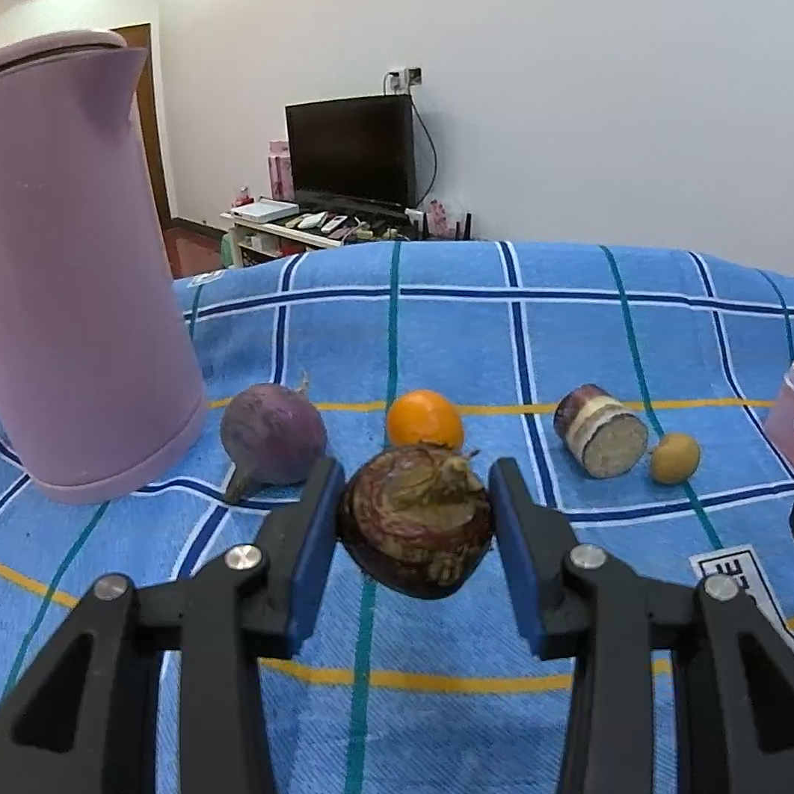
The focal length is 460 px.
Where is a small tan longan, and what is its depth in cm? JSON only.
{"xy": [676, 458], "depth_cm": 19.4}
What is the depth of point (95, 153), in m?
0.151
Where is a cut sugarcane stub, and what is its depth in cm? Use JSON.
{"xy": [601, 432], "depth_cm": 20.0}
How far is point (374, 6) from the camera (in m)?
1.498
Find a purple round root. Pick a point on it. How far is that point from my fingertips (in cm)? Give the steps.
Where the fingertips would meet: at (414, 475), depth ≈ 13.1 cm
Purple round root: at (274, 436), depth ≈ 19.1 cm
Forward = object depth - fingertip depth = 19.1 - 13.1 = 6.0 cm
Right of the fingertips ≈ -6.1 cm
Down from the fingertips ≈ 0.0 cm
Total distance = √(forward² + right² + down²) = √(6.0² + (-6.1)² + 0.0²) = 8.6 cm
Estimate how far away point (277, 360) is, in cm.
29.3
